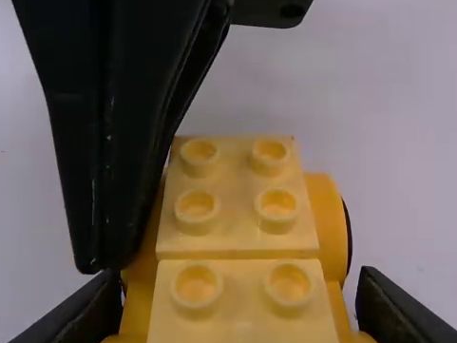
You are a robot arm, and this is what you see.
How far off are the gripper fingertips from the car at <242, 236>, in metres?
0.027m

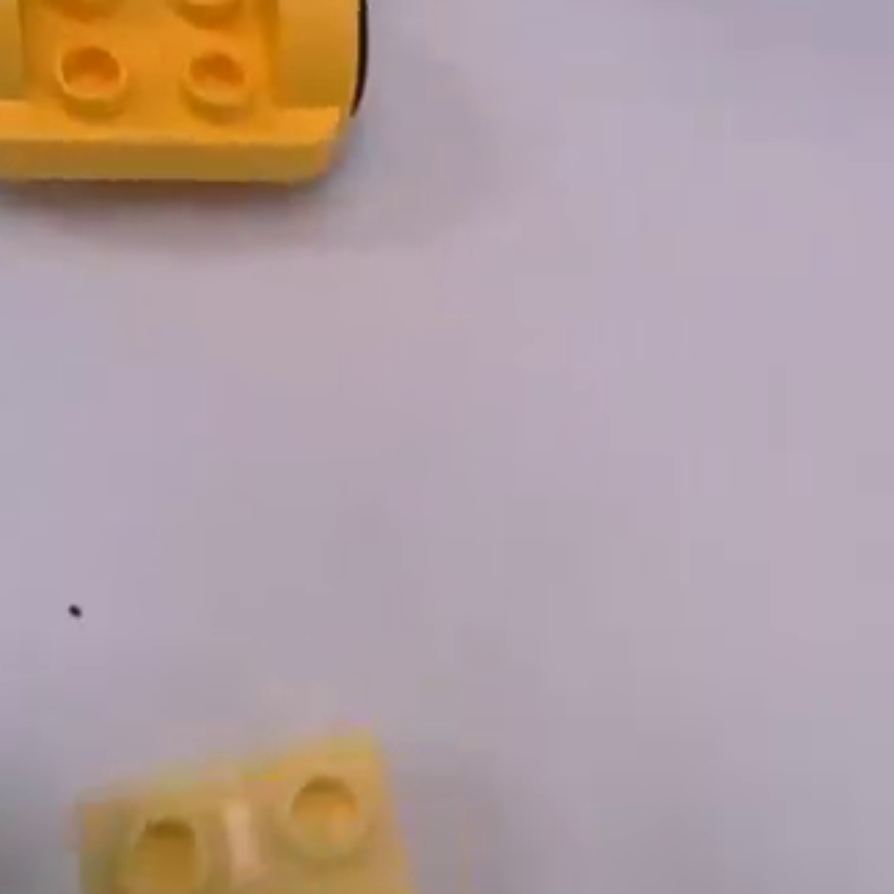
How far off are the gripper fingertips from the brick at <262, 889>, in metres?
0.032m

